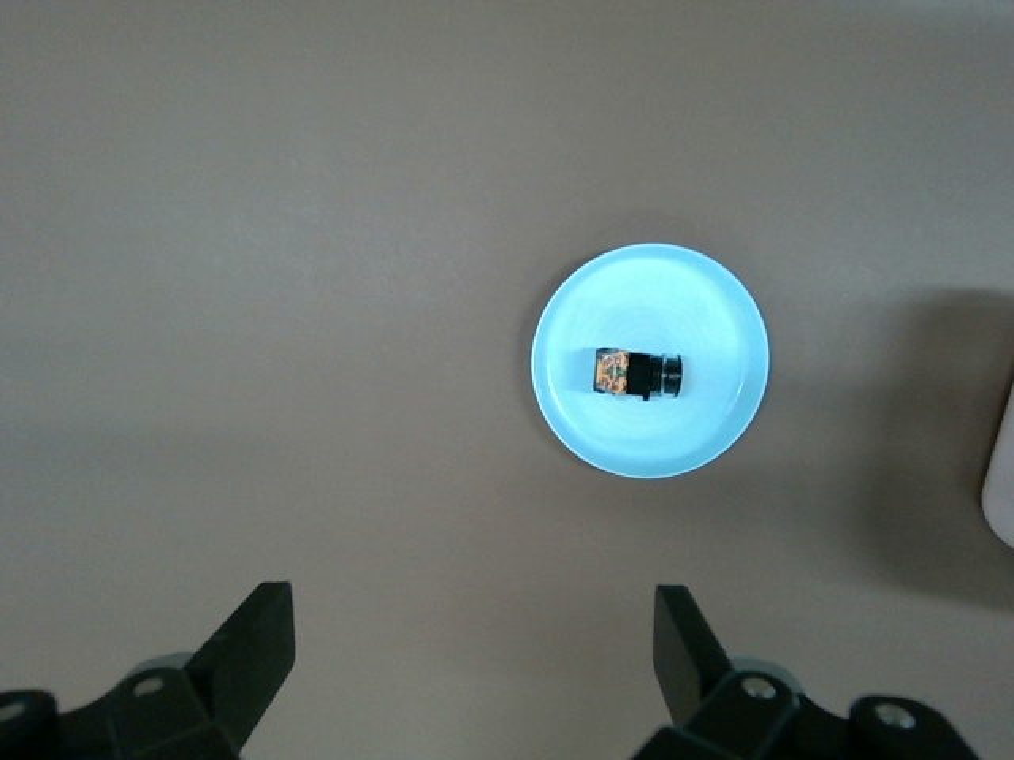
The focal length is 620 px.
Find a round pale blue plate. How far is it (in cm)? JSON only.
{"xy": [650, 296], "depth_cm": 49.3}
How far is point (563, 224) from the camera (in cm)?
49.3
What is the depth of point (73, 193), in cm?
50.5
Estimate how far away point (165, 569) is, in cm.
54.0
